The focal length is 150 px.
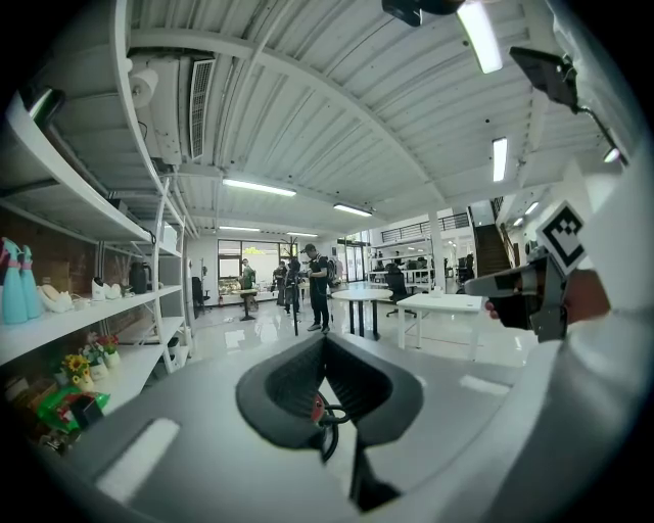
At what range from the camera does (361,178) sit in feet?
8.65

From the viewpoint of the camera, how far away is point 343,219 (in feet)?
15.76

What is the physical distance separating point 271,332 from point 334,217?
140.87 inches

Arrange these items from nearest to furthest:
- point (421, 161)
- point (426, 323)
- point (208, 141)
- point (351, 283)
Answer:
point (208, 141) < point (421, 161) < point (426, 323) < point (351, 283)

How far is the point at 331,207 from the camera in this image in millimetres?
3883

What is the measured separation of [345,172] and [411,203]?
2466 millimetres

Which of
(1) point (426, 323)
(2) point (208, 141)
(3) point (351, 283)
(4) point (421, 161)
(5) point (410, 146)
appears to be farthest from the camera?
(3) point (351, 283)

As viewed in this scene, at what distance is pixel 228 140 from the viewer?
1.25 meters

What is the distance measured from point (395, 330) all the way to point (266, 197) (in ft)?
12.06

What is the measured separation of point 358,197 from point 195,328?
4.63 metres

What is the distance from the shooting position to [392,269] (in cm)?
354.2

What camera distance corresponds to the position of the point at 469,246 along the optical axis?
537.2 centimetres

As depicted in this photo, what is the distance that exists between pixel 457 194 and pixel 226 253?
687.4cm

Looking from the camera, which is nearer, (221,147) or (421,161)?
(221,147)

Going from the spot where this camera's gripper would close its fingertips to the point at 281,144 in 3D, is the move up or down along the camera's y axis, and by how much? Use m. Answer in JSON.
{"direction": "up", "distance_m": 1.635}

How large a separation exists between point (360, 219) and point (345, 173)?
248.0 centimetres

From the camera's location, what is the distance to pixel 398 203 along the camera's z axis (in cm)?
384.3

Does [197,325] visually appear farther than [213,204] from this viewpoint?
No

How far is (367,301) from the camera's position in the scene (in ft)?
15.83

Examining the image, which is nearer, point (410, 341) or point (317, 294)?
point (410, 341)

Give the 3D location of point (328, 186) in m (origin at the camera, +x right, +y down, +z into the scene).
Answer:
(0.059, -1.544, 2.891)

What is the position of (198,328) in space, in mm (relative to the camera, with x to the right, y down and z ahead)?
(-2639, 1352, 2550)

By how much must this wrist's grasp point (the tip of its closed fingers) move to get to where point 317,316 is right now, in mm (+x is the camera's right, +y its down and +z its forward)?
(-160, 917, 2650)

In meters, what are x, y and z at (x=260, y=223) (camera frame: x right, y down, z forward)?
(-1.857, -1.152, 4.121)

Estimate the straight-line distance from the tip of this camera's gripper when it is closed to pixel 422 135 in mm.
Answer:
2587

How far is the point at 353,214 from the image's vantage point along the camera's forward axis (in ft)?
14.36

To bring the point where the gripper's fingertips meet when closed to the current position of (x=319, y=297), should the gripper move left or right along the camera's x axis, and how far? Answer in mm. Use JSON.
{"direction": "left", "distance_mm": 117}
